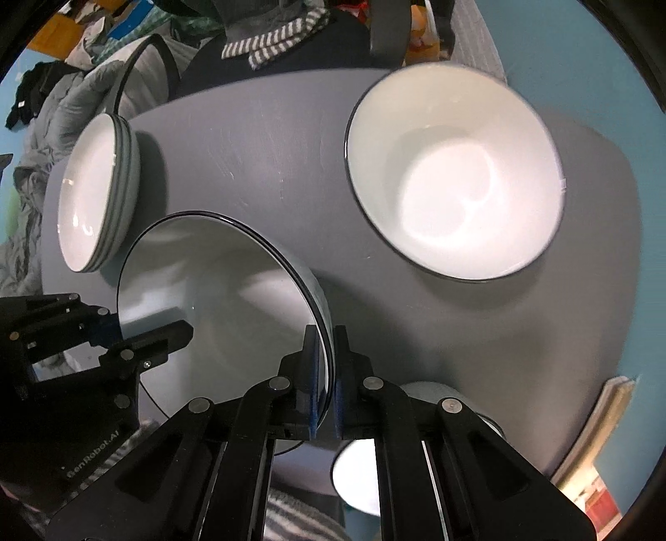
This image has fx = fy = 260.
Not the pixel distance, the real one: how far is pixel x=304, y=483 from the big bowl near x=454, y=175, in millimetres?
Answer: About 297 millimetres
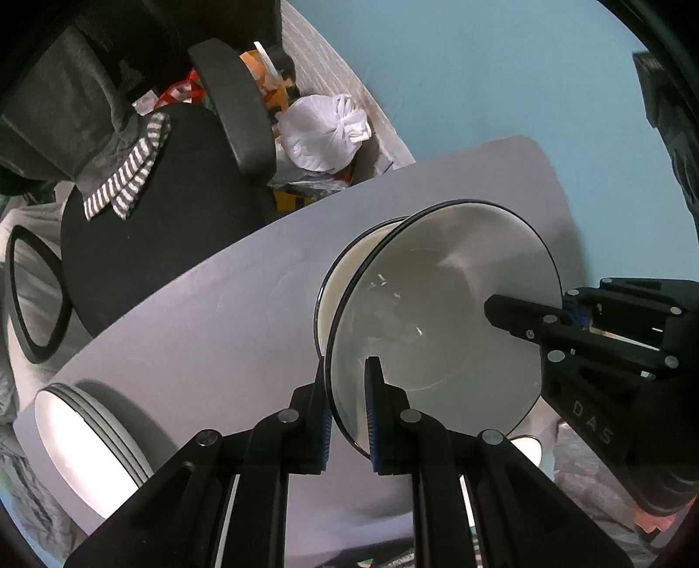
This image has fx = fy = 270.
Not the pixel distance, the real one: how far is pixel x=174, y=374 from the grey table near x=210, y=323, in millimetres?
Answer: About 55 millimetres
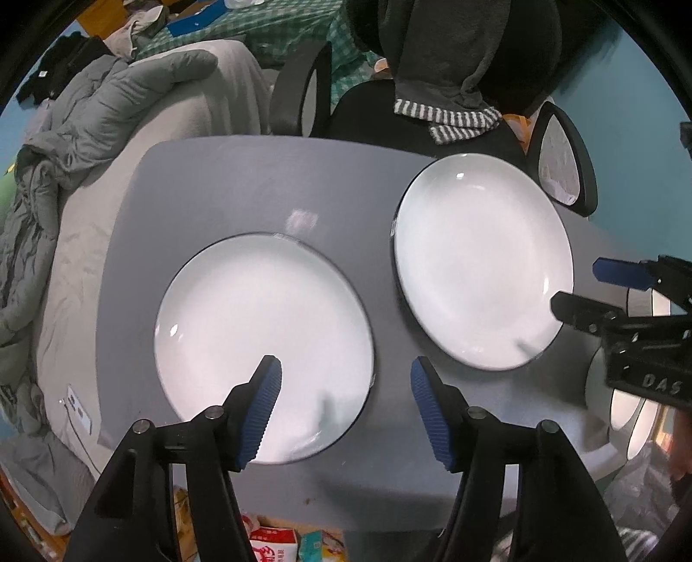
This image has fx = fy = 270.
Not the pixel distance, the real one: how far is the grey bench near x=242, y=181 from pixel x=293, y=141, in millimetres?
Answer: About 61 millimetres
